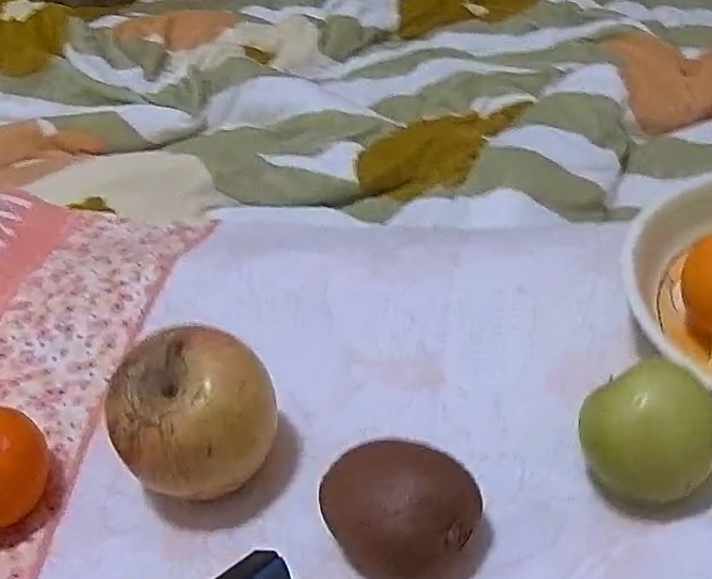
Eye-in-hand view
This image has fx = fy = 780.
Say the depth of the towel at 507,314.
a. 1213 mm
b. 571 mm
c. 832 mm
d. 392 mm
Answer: d.
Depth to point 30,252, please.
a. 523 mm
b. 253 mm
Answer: a.
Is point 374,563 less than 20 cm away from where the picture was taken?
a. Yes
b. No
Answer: b.
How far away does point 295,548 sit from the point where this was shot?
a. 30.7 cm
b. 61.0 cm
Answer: a.
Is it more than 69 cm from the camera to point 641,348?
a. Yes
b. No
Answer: b.
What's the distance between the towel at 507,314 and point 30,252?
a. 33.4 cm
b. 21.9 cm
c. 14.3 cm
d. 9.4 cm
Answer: a.
